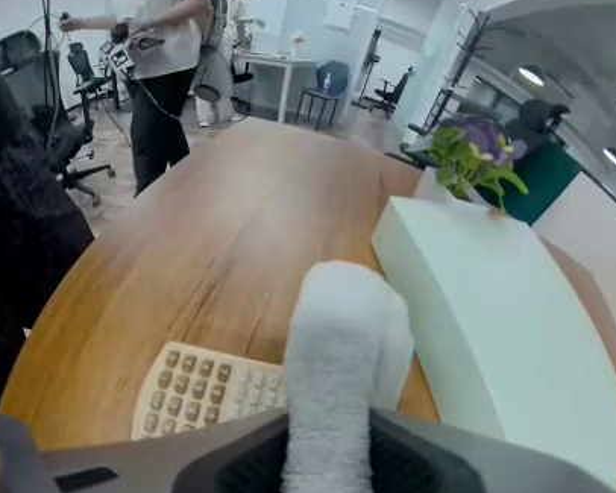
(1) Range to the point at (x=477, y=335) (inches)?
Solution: 4.5 inches
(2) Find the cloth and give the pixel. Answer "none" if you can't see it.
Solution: (x=337, y=392)
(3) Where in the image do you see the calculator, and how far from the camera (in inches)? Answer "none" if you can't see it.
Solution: (x=201, y=392), 4.3 inches
